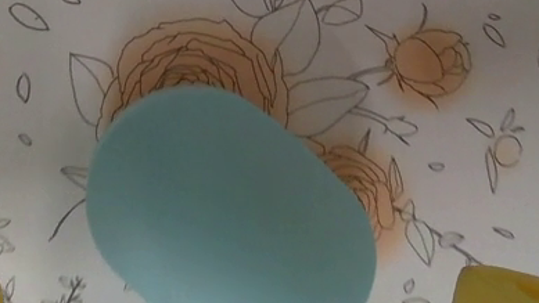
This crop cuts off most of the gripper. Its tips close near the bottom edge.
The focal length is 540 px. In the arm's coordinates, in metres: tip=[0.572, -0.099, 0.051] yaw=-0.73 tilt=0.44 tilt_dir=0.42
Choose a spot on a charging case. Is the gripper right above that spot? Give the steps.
Charging case: pixel (232, 227)
Spot straight below the gripper: (228, 293)
Error right in the picture ≈ 0.001 m
Error up in the picture ≈ 0.013 m
Picture right, in the arm's axes = (cos(yaw), sin(yaw)) = (cos(-0.73), sin(-0.73)) = (0.745, -0.667)
Picture up, in the arm's axes = (-sin(yaw), cos(yaw)) = (0.667, 0.745)
Move = error right × picture right + error up × picture up = 0.001 × (0.745, -0.667) + 0.013 × (0.667, 0.745) = (0.009, 0.009) m
Goal = tip + move = (0.572, -0.099) + (0.009, 0.009) = (0.581, -0.090) m
Length of the move = √(0.009² + 0.009²) = 0.013 m
Lined up (within 0.02 m)? 0.013 < 0.02, so yes
